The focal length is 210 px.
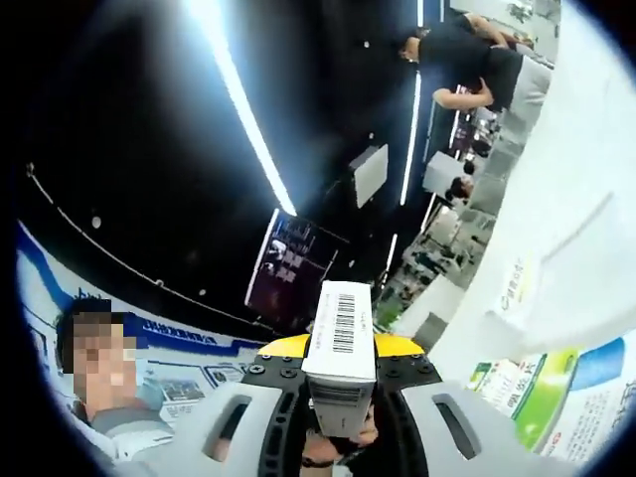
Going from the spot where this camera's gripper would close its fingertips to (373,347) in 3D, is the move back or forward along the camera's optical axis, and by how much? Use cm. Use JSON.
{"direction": "back", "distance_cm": 4.1}

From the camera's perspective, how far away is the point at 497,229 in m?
0.65

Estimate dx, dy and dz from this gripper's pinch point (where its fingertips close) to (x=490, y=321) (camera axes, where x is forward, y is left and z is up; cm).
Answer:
(18.5, -28.7, -10.0)

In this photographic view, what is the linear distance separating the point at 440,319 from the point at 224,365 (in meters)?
2.29

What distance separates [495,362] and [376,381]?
0.18 m

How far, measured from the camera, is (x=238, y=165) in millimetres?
1897

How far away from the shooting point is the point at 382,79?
2657 millimetres

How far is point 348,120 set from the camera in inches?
108.43

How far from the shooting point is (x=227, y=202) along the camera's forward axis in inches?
79.74

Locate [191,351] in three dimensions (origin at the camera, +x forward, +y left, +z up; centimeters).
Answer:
(147.8, 143.2, -106.2)

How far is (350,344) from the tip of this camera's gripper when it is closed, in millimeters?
40

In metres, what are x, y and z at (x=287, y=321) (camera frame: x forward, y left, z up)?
(1.080, 0.277, -0.436)

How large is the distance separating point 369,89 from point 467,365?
11.560 ft

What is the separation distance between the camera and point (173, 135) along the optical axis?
1.21 m

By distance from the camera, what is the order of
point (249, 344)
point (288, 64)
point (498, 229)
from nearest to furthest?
point (498, 229)
point (288, 64)
point (249, 344)

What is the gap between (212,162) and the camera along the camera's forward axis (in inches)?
65.54

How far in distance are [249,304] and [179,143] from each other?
1.52 m

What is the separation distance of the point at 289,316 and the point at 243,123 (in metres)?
1.54

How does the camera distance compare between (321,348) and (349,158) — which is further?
(349,158)

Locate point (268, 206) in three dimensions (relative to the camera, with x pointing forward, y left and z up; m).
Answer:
(2.476, 0.854, 0.448)

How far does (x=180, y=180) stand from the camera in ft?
4.88

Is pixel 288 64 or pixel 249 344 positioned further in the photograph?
pixel 249 344

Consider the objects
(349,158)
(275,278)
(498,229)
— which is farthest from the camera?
(349,158)

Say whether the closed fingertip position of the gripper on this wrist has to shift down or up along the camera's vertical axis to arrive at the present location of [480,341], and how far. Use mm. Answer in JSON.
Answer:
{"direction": "down", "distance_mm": 132}

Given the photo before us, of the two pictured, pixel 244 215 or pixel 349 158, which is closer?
pixel 244 215

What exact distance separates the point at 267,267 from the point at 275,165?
136.7 centimetres

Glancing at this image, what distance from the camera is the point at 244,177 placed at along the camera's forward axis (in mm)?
2043
